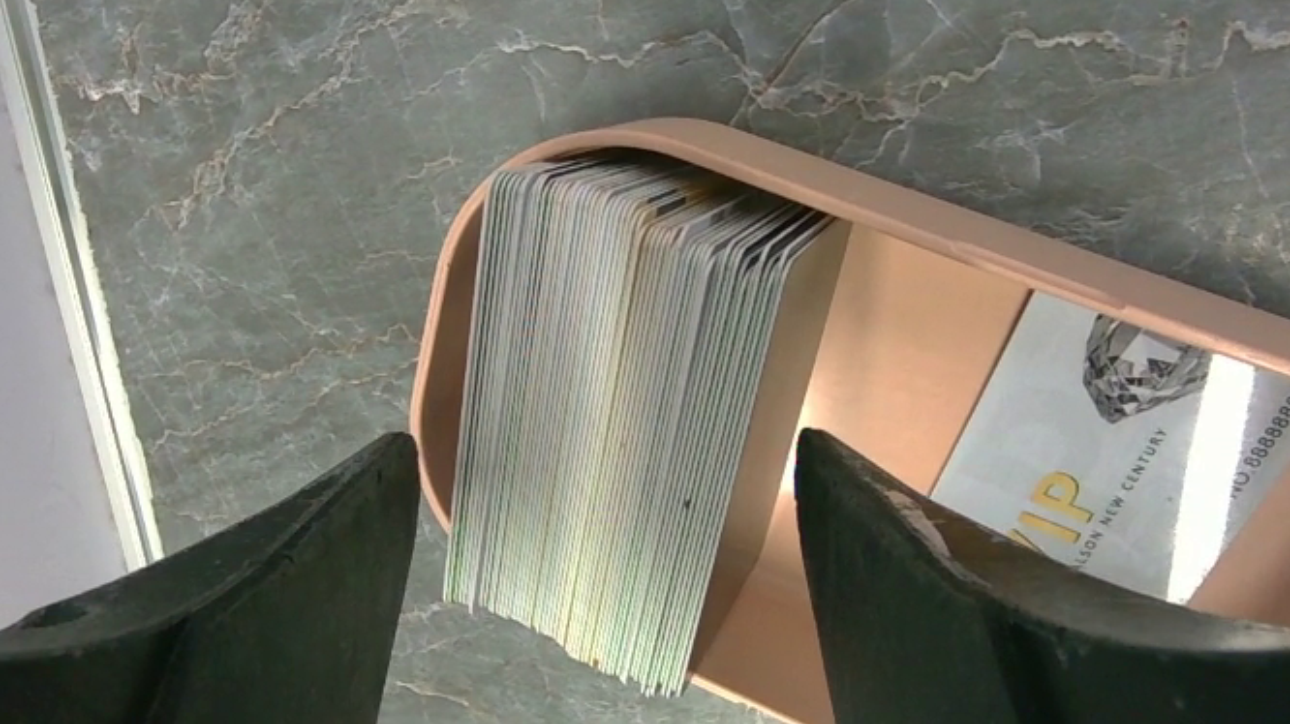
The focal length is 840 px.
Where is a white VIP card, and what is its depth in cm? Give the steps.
Pixel: (1134, 436)
Endpoints: (991, 379), (1254, 506)
Size in pixels = √((1254 - 991)² + (506 - 379)²) = 292 px
True size ≈ 5.4 cm
Depth = focal length × true size / size in pixels = 840 × 5.4 / 292 = 15.5 cm
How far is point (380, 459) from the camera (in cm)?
12.6
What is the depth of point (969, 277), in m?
0.164
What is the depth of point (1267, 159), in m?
0.145
